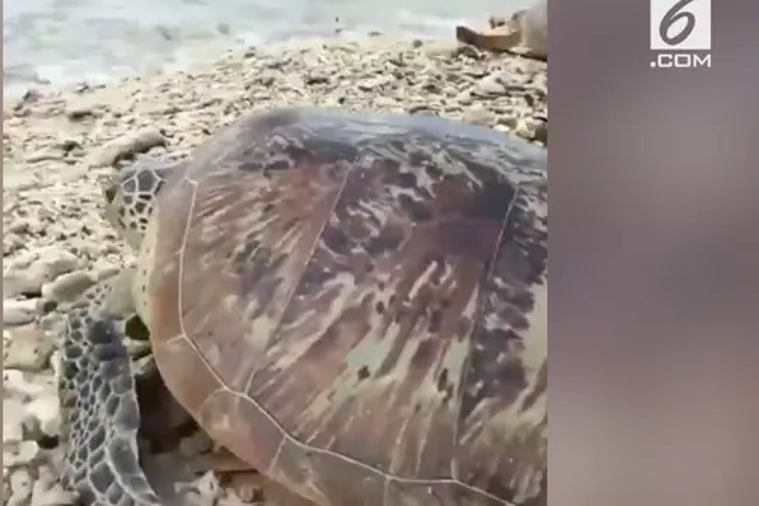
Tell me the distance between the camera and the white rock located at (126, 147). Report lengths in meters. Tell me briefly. 2.57 m.
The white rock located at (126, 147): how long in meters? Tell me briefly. Roughly 0.14 m.
